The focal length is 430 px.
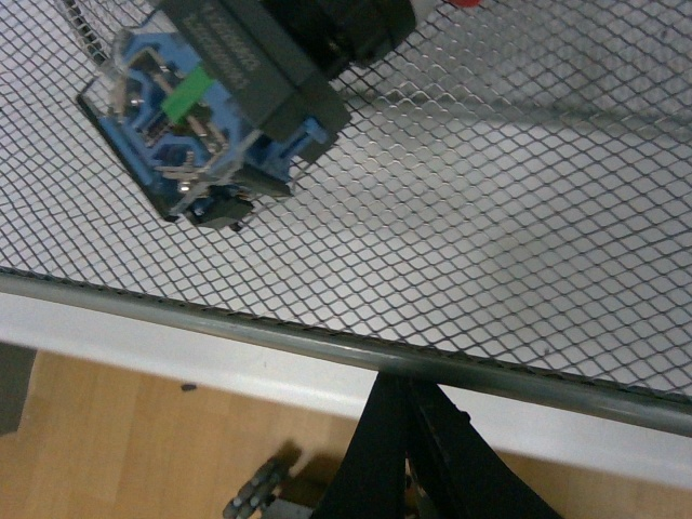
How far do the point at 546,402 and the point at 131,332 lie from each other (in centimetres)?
21.8

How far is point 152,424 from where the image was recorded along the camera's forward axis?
2.971 ft

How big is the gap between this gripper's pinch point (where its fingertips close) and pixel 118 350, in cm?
19.2

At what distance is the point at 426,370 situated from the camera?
85mm

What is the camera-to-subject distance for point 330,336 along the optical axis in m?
0.09

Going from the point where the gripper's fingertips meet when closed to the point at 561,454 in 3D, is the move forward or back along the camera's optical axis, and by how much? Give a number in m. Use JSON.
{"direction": "forward", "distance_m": 0.081}

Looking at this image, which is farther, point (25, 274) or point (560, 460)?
point (560, 460)

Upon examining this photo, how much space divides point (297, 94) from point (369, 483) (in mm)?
70

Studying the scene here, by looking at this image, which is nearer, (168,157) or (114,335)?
(168,157)

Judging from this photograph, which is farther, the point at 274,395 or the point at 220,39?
the point at 274,395

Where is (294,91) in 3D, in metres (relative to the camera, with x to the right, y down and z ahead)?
(-0.010, -0.033, 0.083)

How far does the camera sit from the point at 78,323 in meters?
0.24

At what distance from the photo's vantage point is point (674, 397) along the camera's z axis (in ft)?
0.26

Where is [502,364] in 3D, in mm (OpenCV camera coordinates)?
(32, 20, 88)

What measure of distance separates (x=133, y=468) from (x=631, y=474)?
98.9 cm

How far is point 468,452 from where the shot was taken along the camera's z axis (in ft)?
0.22

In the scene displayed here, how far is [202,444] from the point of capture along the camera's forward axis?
886mm

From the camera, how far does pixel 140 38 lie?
0.317 feet

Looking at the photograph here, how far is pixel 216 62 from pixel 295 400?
164mm

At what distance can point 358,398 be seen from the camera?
0.20 meters

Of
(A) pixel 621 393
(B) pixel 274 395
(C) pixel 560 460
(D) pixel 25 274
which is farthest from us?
(B) pixel 274 395

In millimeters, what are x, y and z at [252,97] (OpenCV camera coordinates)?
(-18, -32, 83)

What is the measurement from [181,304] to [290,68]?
0.178ft

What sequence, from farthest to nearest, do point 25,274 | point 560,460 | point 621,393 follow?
point 560,460 → point 25,274 → point 621,393

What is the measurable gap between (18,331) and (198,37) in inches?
9.82

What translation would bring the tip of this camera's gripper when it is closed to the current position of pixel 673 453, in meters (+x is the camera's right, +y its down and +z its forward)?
(0.123, 0.053, 0.071)

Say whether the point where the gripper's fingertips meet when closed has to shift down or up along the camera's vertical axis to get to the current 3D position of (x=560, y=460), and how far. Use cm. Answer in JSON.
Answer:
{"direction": "down", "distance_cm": 6.1}
